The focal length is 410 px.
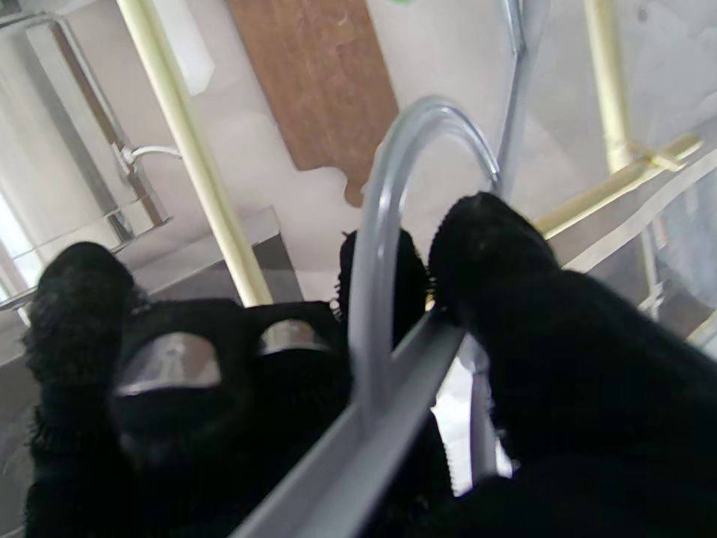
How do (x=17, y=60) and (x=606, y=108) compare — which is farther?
(x=17, y=60)

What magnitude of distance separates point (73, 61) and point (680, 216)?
0.999m

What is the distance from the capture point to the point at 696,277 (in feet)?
2.978

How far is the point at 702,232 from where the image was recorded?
89.5 centimetres

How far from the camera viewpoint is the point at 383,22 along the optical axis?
493 mm

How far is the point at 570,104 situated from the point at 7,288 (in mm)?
771

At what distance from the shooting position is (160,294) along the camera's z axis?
1.377 feet

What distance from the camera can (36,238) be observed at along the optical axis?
1.227 ft

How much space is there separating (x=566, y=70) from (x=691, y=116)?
337 millimetres

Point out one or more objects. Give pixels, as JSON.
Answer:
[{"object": "hook", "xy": [390, 224]}]

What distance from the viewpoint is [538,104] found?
62.4cm

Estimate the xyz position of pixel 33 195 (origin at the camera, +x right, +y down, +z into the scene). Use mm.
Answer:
(-327, -75, 369)

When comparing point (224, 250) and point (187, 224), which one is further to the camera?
point (187, 224)

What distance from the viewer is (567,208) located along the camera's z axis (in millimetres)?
289

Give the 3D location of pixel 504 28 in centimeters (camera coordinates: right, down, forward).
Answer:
(19.1, -32.0, 57.7)

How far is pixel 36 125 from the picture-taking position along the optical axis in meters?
0.364

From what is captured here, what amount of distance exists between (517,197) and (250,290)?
517 mm

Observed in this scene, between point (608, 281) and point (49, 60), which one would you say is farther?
point (608, 281)
